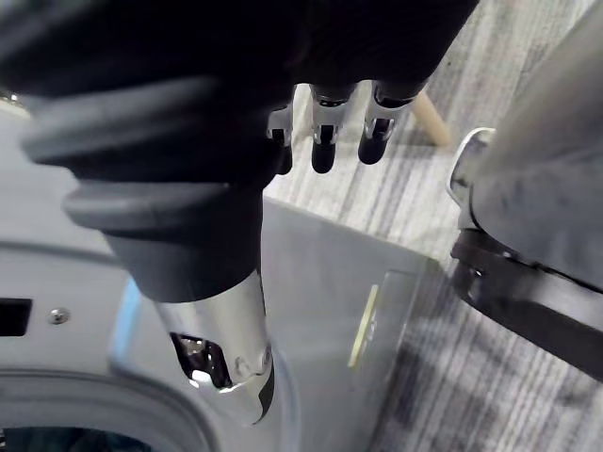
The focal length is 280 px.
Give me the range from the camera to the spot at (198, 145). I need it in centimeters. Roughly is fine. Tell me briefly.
The spot at (198, 145) has a depth from the camera of 5 cm.
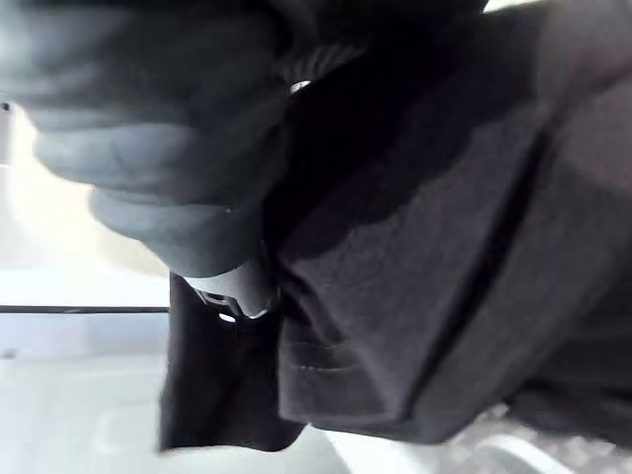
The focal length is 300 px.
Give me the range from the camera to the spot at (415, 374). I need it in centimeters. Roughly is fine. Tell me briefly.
The spot at (415, 374) has a depth from the camera of 10 cm.
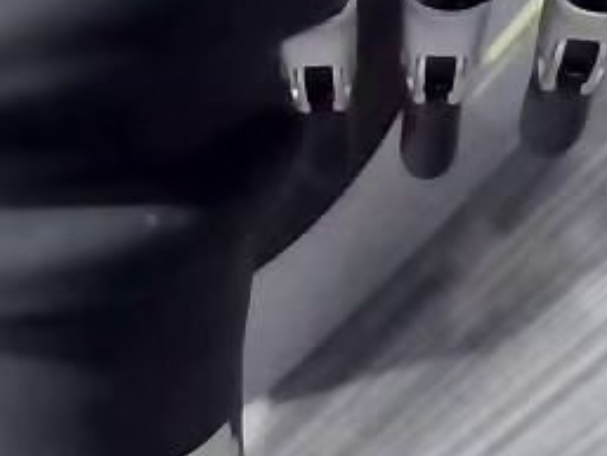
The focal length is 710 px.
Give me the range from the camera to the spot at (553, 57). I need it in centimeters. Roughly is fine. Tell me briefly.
The spot at (553, 57) has a depth from the camera of 15 cm.
